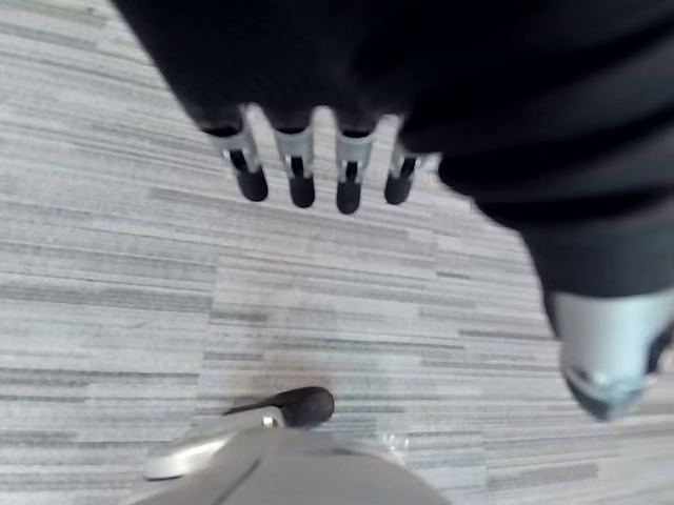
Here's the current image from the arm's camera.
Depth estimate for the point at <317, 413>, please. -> approx. 0.549 metres
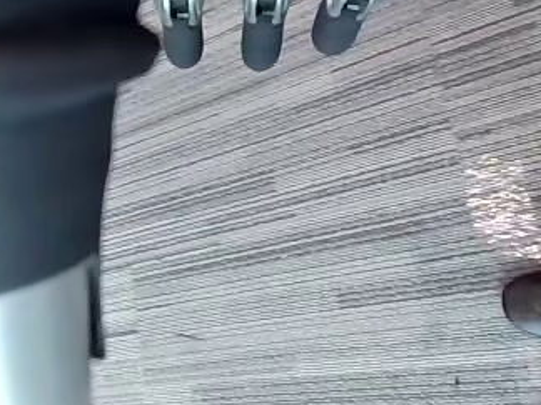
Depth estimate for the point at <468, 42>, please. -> approx. 0.582 metres
